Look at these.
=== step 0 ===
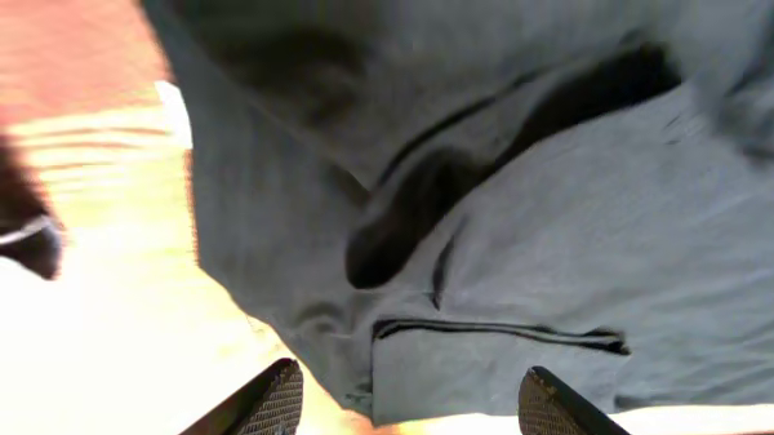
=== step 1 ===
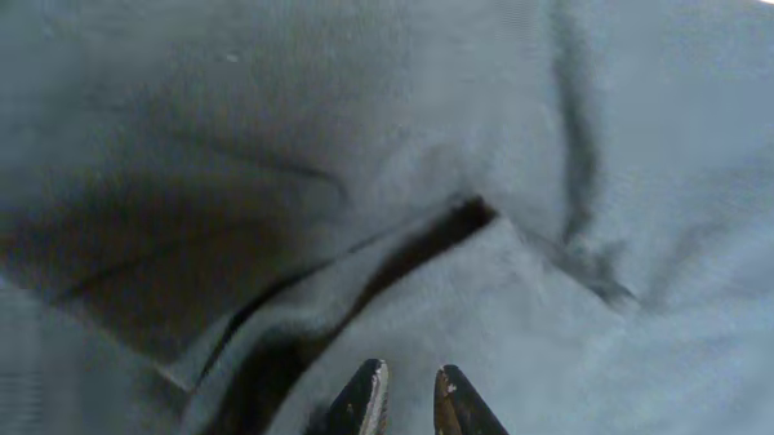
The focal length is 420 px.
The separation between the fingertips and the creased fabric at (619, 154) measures thirteen centimetres.
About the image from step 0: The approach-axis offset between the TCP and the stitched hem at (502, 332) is fourteen centimetres.
